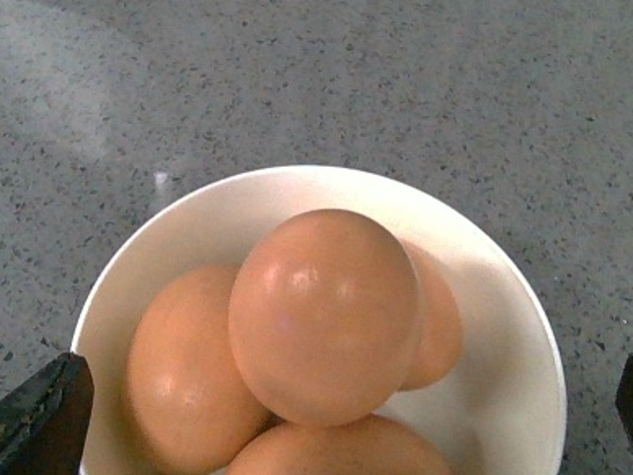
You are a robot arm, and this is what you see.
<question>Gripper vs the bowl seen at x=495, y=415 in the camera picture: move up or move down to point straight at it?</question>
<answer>down</answer>
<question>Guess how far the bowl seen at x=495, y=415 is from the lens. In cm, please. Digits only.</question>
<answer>17</answer>
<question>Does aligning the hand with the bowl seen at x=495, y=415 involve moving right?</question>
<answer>yes</answer>
